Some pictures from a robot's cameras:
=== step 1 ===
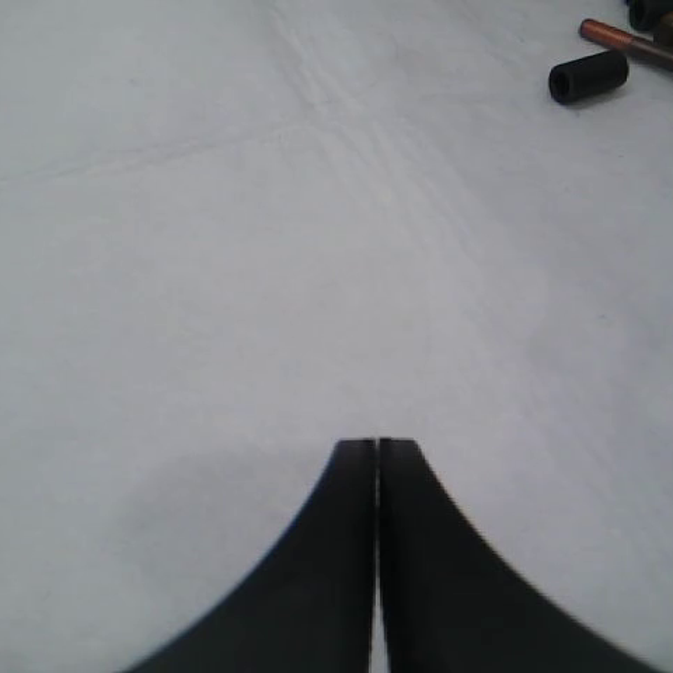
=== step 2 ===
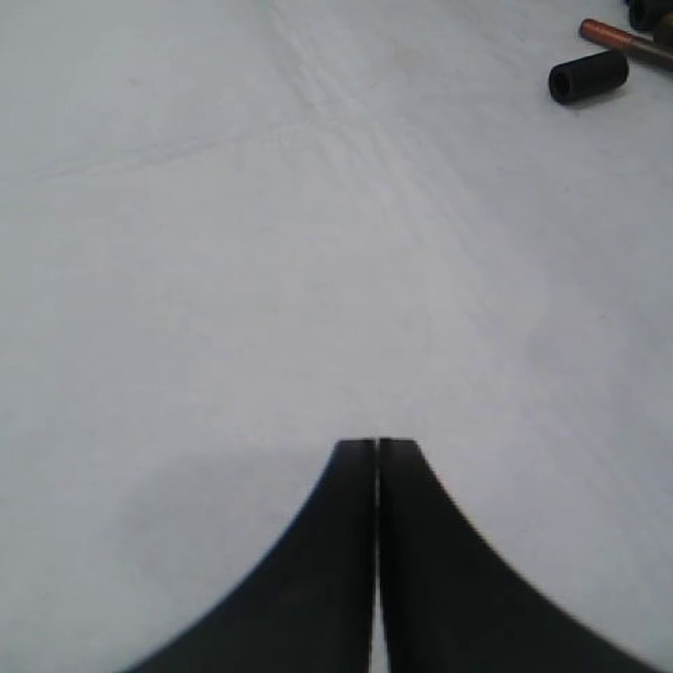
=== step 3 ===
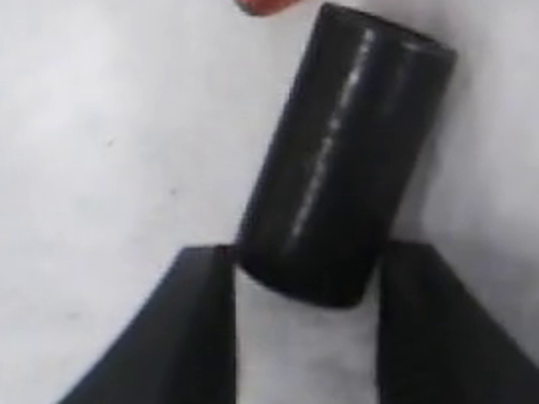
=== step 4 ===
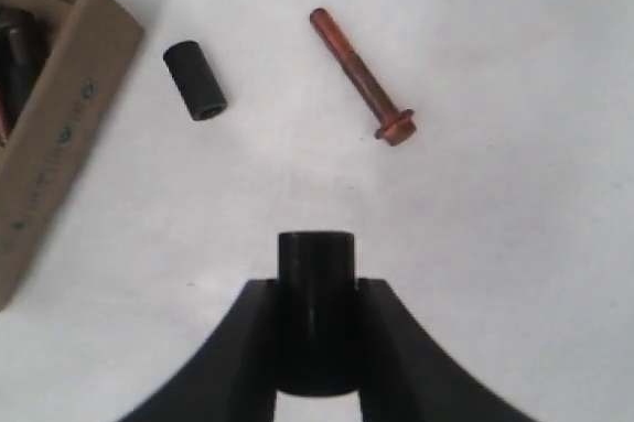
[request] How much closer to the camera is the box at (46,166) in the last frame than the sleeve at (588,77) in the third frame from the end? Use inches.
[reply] 3 inches
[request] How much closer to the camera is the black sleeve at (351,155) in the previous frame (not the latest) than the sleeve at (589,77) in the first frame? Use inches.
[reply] 8 inches
